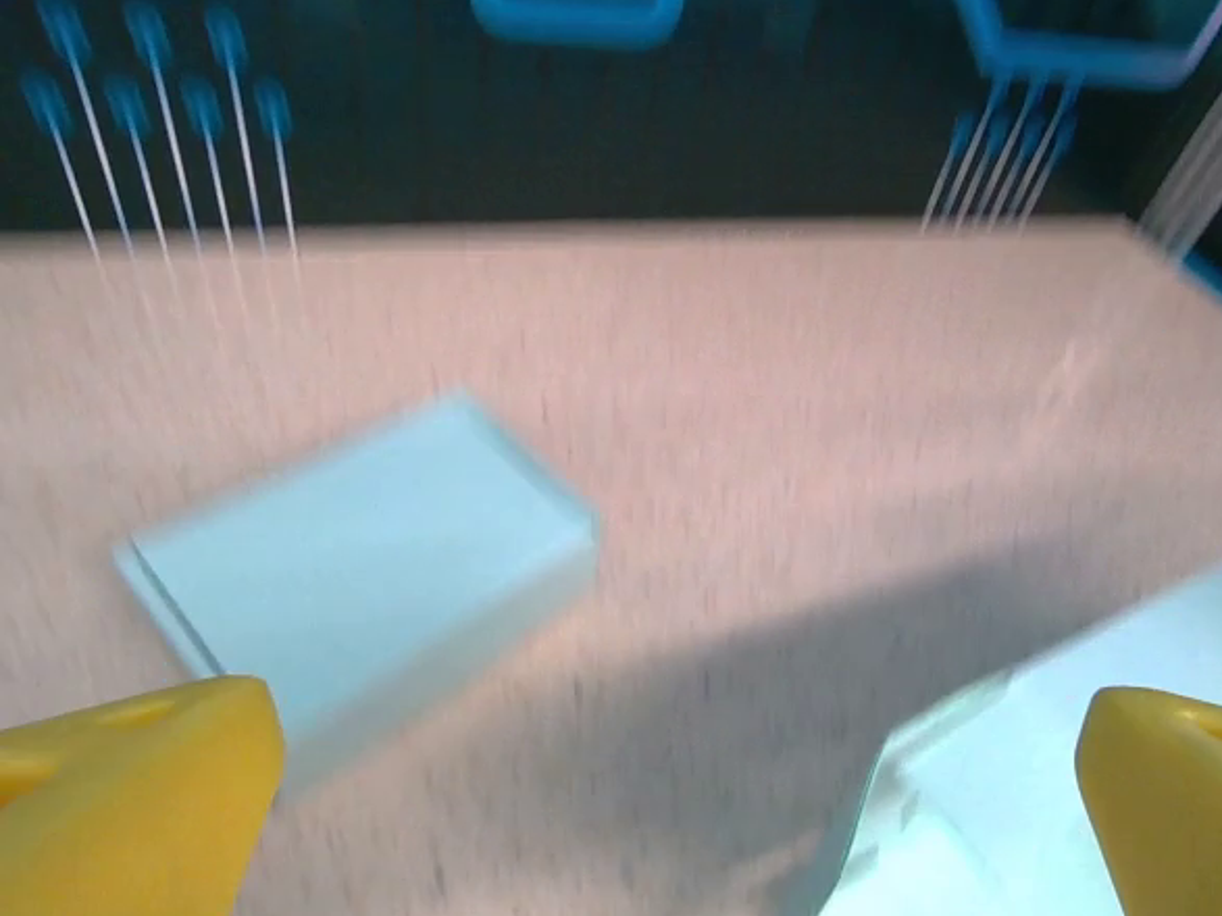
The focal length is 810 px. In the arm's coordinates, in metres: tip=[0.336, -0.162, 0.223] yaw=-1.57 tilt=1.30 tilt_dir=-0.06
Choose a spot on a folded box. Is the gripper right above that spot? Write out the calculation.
Folded box: pixel (357, 577)
Going straight down, the gripper lands: below the picture
Error right in the picture: about -0.086 m
Error up in the picture: about 0.137 m
Picture right, in the arm's axes = (cos(yaw), sin(yaw)) = (cos(-1.57), sin(-1.57)) = (0.001, -1.000)
Picture up, in the arm's axes = (-sin(yaw), cos(yaw)) = (1.000, 0.001)
Move = error right * picture right + error up * picture up = -0.086 * (0.001, -1.000) + 0.137 * (1.000, 0.001) = (0.137, 0.086) m
New position = tip + move = (0.336, -0.162) + (0.137, 0.086) = (0.473, -0.076) m
Length of the move = sqrt(0.137^2 + 0.086^2) = 0.162 m
Lined up (within 0.02 m)? 0.162 >= 0.02, so no
